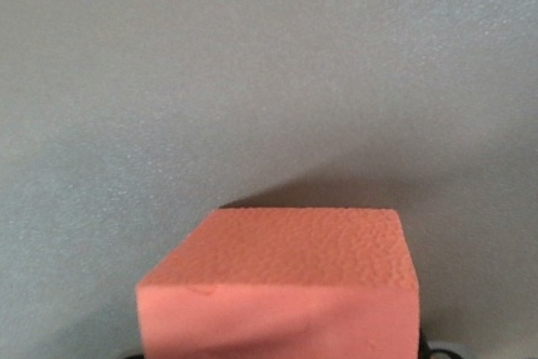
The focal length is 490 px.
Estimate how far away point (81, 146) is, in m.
0.159
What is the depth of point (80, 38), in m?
0.155
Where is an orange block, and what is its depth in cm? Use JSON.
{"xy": [278, 318], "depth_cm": 10.0}
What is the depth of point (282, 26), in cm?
15.1
